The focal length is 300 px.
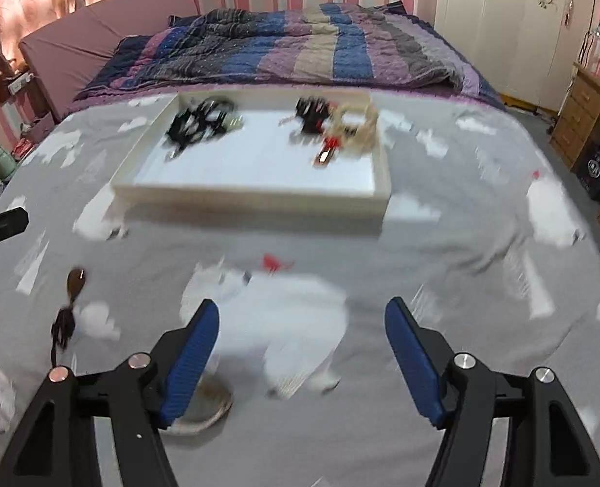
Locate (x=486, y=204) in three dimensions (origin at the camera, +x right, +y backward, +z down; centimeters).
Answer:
(23.1, -31.7, -4.5)

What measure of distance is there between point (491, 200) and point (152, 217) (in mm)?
413

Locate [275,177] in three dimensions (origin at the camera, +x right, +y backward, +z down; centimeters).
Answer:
(-2.9, -35.0, -7.8)

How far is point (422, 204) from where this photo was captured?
12.64 inches

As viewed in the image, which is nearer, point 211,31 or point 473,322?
point 473,322

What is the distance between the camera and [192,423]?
0.19 metres

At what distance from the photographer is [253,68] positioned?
1.08 meters

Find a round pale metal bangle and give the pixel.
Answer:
(204,408)

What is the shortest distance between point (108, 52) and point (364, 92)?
1.88m

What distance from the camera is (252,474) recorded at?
0.17 meters

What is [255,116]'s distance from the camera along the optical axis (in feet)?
1.43

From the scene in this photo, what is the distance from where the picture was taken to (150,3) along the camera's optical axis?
1577mm

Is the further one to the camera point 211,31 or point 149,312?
point 211,31

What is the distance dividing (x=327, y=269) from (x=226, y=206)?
0.13 meters

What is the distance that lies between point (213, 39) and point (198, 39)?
0.11 metres

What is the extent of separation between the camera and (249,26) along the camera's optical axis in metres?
1.41

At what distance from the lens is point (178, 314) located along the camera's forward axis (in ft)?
0.82
